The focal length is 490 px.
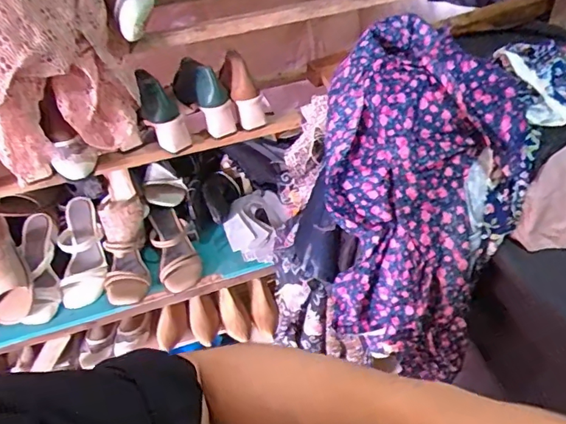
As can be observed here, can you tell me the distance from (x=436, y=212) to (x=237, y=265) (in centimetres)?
49.4

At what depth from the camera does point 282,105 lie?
4.509ft

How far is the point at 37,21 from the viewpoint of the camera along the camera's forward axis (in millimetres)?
656

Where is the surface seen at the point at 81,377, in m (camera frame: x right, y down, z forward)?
(-0.130, 0.107, 0.314)

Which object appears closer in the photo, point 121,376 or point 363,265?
point 121,376

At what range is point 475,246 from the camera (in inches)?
25.75

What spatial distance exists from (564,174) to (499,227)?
0.373ft

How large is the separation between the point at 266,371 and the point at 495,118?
0.469m

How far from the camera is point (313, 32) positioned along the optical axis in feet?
4.710

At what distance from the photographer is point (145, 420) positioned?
31.9 cm

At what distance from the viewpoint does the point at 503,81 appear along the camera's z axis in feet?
2.168

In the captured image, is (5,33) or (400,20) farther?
(400,20)

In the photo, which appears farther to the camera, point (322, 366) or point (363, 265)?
point (363, 265)

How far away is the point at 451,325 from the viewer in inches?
30.29

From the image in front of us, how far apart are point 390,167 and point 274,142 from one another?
435 mm

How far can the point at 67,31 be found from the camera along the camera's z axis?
2.247 ft

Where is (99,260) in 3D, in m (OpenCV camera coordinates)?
(-0.390, 0.103, 1.033)

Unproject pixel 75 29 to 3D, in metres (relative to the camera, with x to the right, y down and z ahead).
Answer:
(-0.294, -0.260, 0.689)

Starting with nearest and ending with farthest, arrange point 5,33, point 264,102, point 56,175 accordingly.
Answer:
point 5,33 → point 56,175 → point 264,102

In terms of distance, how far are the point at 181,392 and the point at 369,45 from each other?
0.606 metres

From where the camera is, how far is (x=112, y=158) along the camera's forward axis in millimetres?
904

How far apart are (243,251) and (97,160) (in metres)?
0.336

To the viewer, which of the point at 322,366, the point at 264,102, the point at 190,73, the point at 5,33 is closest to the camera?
the point at 322,366
